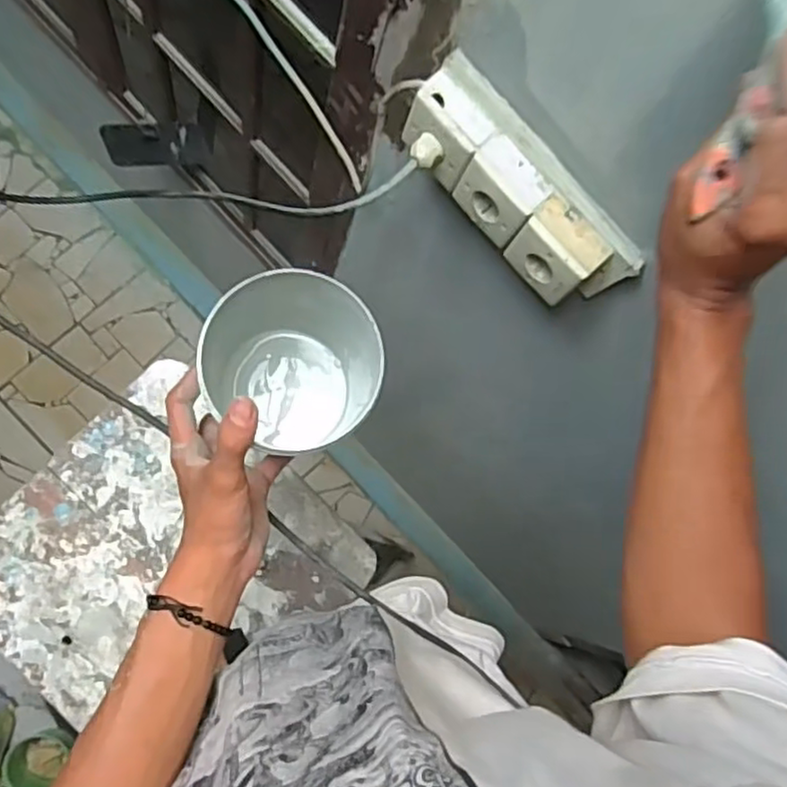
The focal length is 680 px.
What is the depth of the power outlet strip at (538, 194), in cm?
74.9
